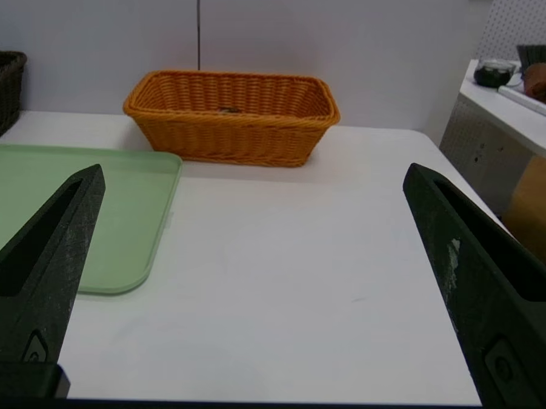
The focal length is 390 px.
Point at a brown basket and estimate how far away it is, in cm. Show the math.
Position in the image: (217, 117)
Endpoints: (124, 111), (334, 123)
Apparent size = √((334 − 124)² + (123 − 111)²) = 210 px
Physical size ≈ 27.0 cm
Depth = focal length × physical size / apparent size = 390 × 27.0 / 210 = 50.1 cm
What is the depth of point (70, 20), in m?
0.64
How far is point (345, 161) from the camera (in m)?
0.59
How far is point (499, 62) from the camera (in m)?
0.90
